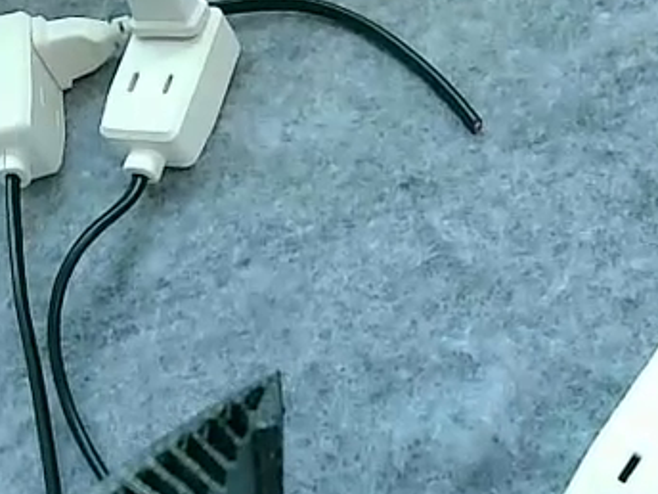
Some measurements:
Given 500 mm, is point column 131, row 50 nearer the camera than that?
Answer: yes
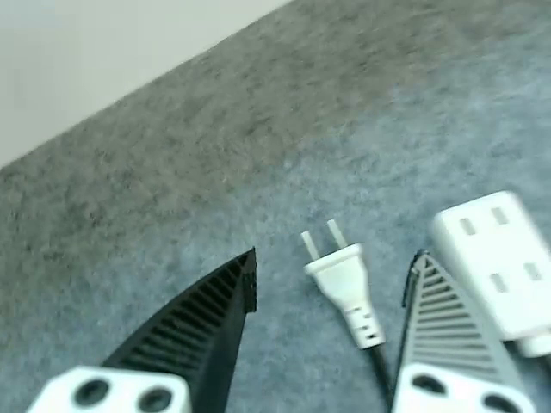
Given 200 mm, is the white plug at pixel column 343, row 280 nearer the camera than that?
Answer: yes
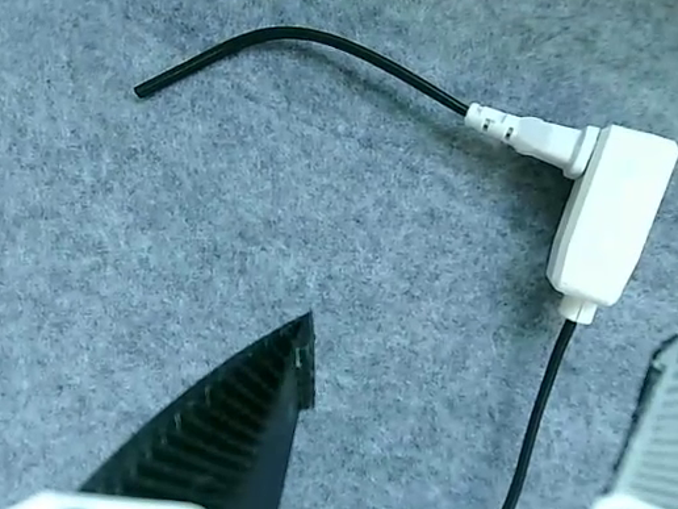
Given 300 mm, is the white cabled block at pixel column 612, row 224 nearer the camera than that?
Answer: yes
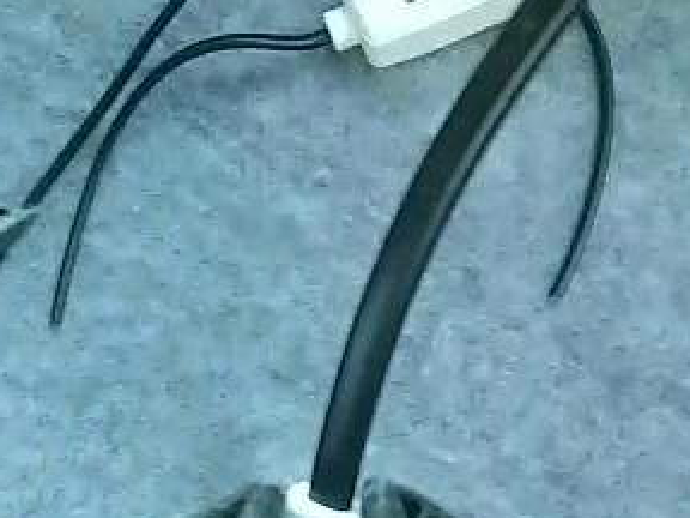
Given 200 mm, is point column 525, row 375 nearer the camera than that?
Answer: no
